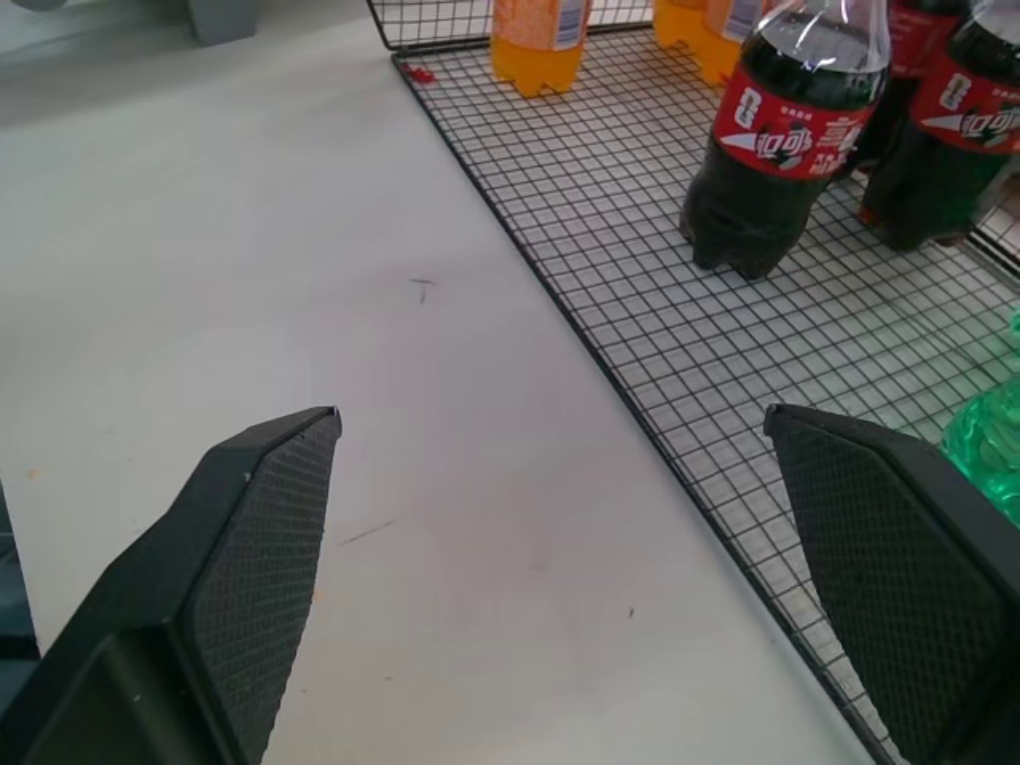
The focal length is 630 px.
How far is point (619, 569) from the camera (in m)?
0.224
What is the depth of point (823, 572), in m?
0.086
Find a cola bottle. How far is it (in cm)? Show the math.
Pixel: (776, 134)
Endpoints: (720, 106), (846, 154)
Apparent size = √((846 - 720)² + (154 - 106)²) = 135 px
Real size ≈ 5.8 cm
Distance = focal length · real size / apparent size = 630 · 5.8 / 135 = 27.1 cm
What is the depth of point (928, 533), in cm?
6.5
